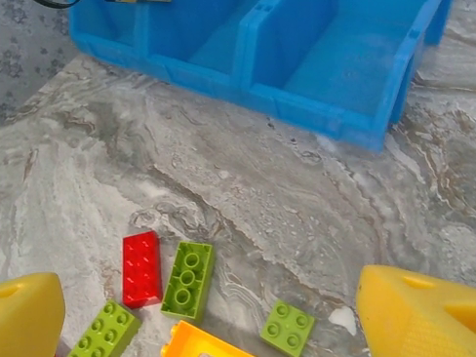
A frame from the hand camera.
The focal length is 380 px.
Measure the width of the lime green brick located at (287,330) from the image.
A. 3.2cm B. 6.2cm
A. 3.2cm

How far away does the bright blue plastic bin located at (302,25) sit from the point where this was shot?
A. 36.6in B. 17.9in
B. 17.9in

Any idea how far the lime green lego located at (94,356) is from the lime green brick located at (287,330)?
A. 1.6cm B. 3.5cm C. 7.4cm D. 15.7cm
D. 15.7cm

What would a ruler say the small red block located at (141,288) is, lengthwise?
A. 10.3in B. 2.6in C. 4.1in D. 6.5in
B. 2.6in

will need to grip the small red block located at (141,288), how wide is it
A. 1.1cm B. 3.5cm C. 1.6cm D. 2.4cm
B. 3.5cm

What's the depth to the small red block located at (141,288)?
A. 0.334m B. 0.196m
A. 0.334m

